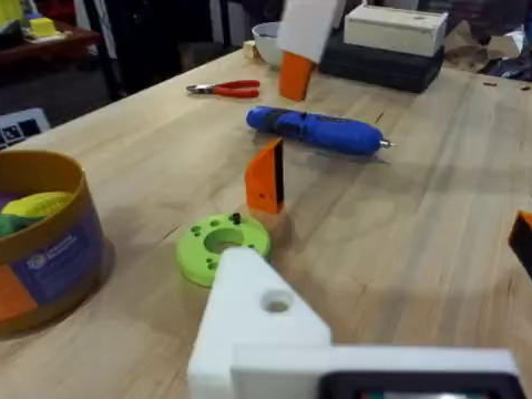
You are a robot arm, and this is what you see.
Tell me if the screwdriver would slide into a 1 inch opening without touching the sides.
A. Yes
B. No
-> B
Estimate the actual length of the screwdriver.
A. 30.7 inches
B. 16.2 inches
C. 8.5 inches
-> C
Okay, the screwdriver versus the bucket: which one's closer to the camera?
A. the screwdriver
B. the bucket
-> B
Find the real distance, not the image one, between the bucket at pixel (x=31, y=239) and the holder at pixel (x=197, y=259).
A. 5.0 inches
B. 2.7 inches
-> A
